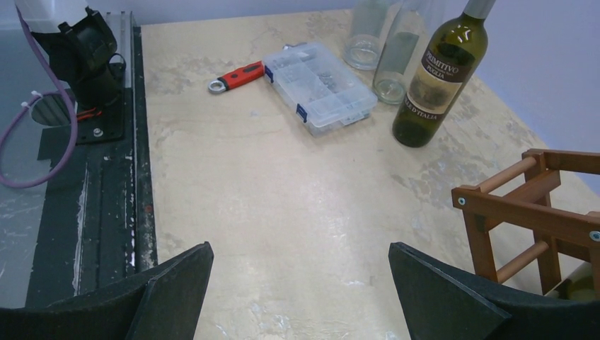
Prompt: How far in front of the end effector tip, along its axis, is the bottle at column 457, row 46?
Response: 31.9 cm

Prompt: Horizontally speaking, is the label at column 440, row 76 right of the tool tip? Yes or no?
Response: yes

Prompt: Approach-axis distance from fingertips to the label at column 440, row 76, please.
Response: 31.9 cm

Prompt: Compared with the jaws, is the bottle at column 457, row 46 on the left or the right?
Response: right

